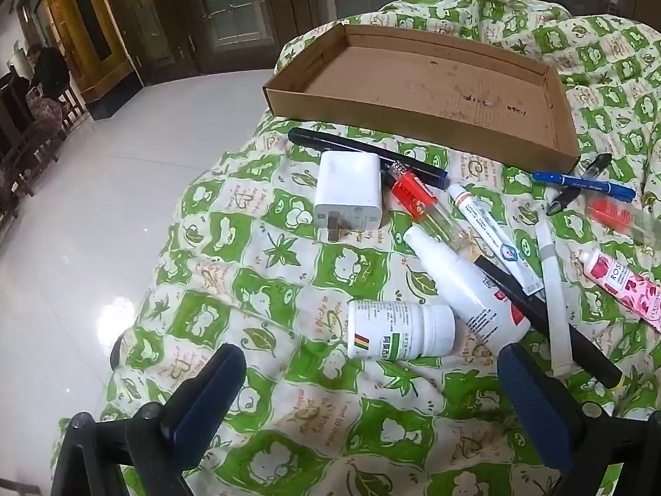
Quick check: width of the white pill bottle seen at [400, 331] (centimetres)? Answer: 3.2
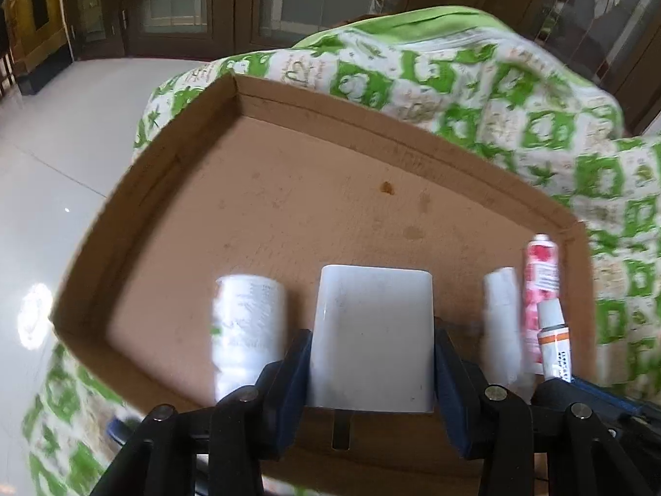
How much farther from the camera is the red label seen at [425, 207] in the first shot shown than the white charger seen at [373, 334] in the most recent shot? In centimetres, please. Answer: 9.9
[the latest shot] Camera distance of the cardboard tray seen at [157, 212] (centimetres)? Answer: 15.0
